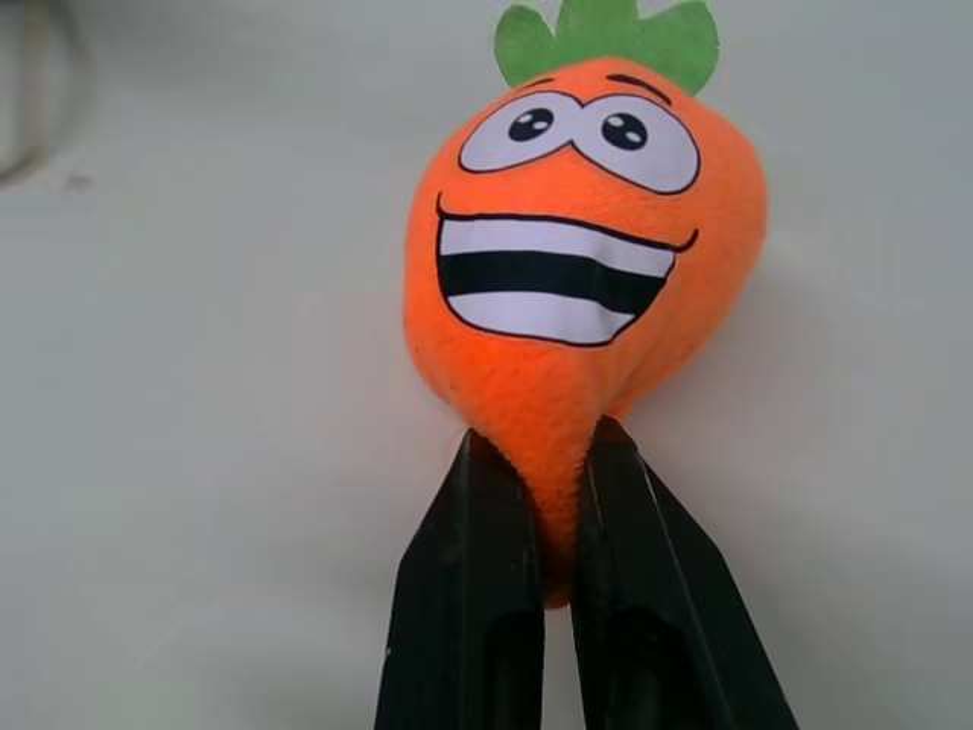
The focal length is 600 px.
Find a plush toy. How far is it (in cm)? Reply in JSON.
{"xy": [589, 219], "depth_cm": 8.6}
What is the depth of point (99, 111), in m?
0.19
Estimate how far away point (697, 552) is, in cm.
6.6
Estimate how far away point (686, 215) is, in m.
0.09
